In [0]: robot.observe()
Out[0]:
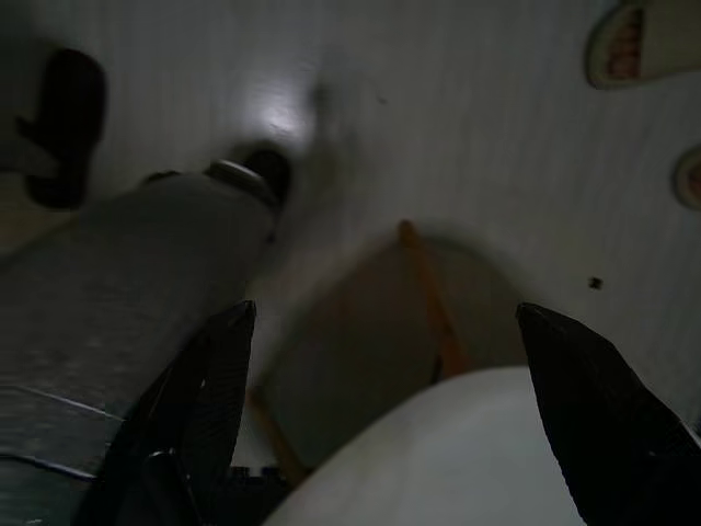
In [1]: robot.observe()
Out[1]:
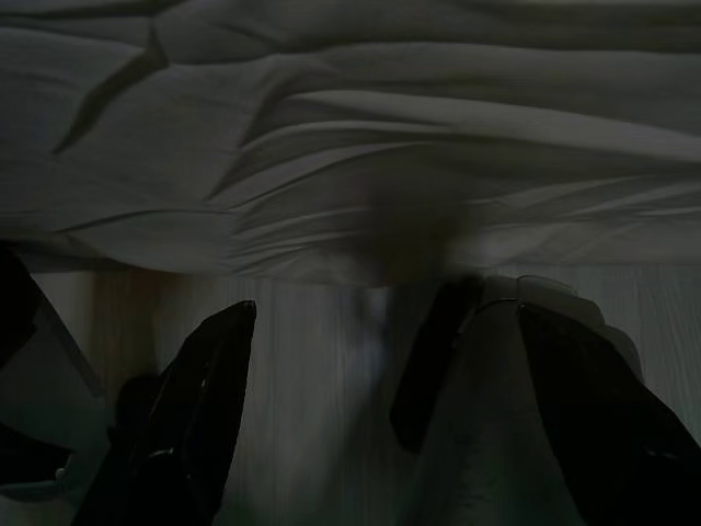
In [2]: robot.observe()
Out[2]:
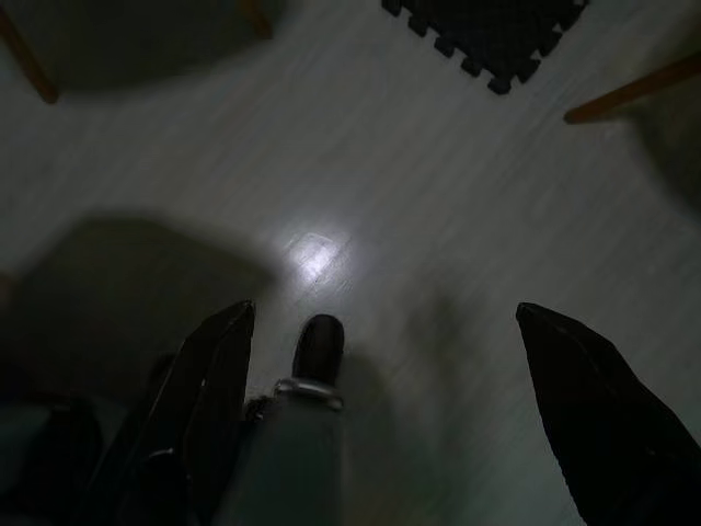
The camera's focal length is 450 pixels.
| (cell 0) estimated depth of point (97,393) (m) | 0.096 |
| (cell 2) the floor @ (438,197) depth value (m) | 0.658 |
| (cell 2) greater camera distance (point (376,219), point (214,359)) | point (376,219) |
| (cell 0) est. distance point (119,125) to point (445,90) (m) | 0.431 |
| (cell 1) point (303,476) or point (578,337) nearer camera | point (578,337) |
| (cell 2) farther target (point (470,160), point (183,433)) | point (470,160) |
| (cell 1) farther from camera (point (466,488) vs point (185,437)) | point (466,488) |
